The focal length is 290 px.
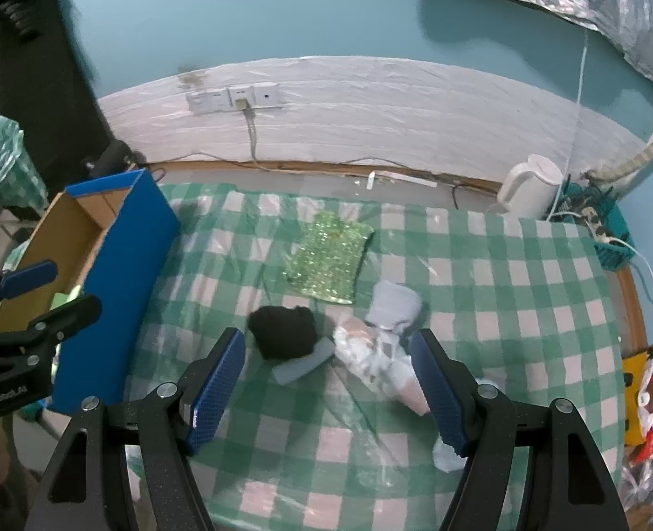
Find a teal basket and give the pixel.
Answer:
[607, 234]

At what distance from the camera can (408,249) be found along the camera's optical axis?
0.34 metres

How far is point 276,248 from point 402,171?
2.316ft

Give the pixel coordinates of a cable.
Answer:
(243, 98)

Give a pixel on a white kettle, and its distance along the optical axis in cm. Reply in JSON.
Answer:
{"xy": [530, 187], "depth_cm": 61.3}

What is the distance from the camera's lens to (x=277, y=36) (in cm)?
58.1

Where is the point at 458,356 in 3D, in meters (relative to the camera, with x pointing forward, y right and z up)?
(0.281, 0.144, -0.100)

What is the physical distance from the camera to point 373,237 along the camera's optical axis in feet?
1.16

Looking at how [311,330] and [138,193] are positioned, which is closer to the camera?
[311,330]

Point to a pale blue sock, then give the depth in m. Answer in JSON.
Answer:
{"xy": [397, 306], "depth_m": 0.272}

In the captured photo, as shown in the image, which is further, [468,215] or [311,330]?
[468,215]

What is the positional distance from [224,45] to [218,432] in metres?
0.90

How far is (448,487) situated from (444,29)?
854 mm

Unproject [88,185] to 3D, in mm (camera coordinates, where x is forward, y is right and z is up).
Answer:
(325, -375, 123)

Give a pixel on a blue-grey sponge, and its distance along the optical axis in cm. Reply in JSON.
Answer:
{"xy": [304, 366], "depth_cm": 27.7}

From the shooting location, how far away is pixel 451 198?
2.861 ft

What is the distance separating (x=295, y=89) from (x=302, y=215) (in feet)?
1.88

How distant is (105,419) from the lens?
0.188 ft

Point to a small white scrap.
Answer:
(448, 455)

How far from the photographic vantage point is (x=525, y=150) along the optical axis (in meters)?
0.70

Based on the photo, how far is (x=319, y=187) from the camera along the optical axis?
36.88 inches

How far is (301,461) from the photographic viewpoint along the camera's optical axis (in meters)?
0.23

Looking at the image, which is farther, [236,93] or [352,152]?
[352,152]
